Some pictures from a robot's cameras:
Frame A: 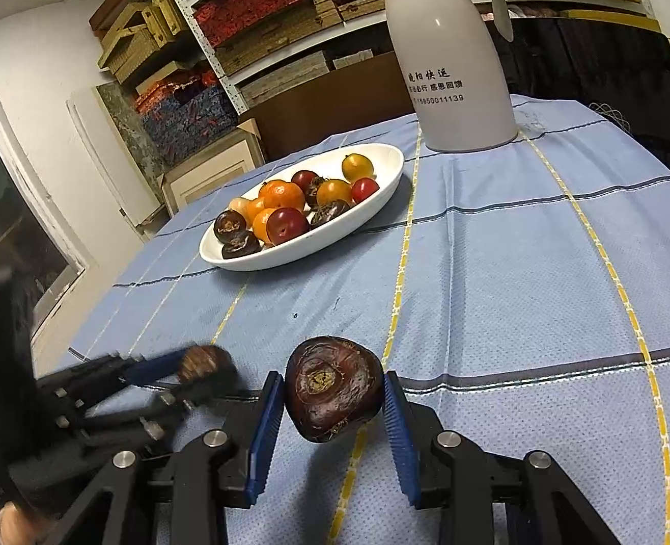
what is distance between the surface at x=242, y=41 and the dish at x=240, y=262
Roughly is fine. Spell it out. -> forty-seven inches
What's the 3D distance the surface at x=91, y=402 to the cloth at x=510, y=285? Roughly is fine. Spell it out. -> eleven inches
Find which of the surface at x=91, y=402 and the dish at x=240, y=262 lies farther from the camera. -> the dish at x=240, y=262
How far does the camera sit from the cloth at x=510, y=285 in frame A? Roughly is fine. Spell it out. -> seven inches
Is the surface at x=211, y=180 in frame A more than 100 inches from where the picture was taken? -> no
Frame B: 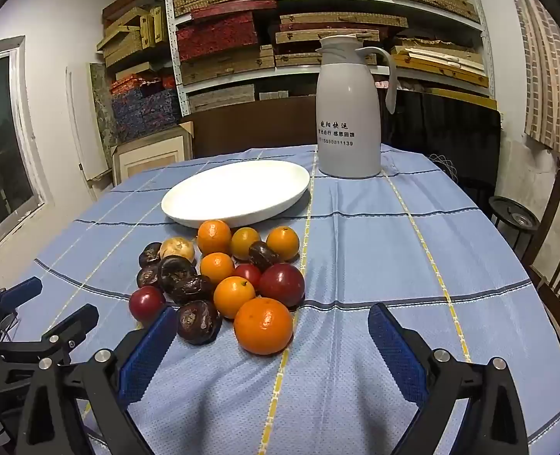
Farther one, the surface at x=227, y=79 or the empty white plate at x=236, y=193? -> the surface at x=227, y=79
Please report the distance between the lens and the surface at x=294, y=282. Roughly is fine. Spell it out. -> eight inches
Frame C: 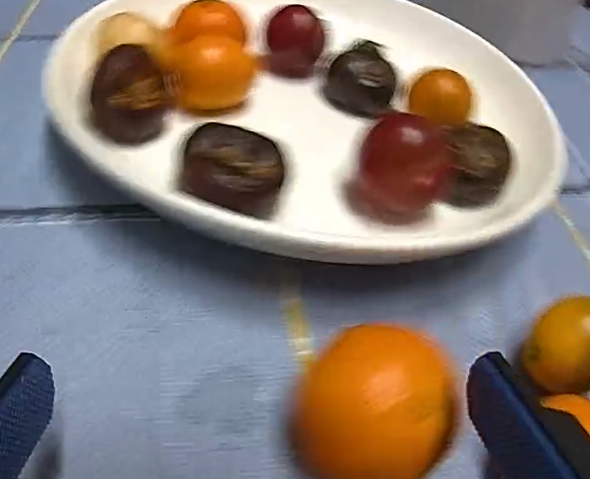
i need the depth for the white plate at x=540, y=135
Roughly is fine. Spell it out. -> nine inches
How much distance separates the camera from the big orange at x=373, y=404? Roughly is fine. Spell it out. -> five inches
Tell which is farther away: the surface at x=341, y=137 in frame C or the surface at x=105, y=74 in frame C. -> the surface at x=341, y=137 in frame C
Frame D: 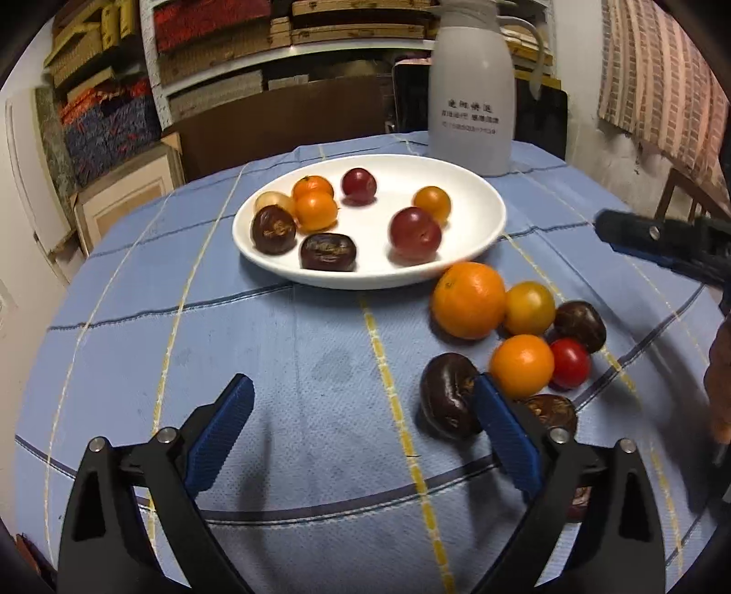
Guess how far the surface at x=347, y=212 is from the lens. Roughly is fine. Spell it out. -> eleven inches
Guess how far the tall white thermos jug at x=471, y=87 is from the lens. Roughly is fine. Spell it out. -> eleven inches
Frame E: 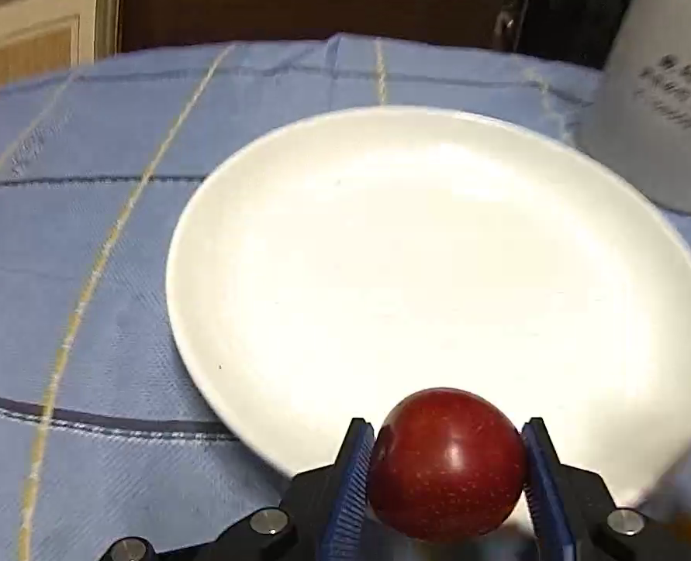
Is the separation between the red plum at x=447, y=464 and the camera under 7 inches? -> yes
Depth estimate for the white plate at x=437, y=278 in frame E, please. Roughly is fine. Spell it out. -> nine inches
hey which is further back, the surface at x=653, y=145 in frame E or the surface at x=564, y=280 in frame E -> the surface at x=653, y=145 in frame E
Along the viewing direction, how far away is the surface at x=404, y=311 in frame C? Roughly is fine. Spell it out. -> seven inches
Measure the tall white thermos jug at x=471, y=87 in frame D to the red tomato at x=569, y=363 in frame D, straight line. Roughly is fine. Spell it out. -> fourteen inches
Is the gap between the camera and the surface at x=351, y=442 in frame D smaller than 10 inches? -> yes
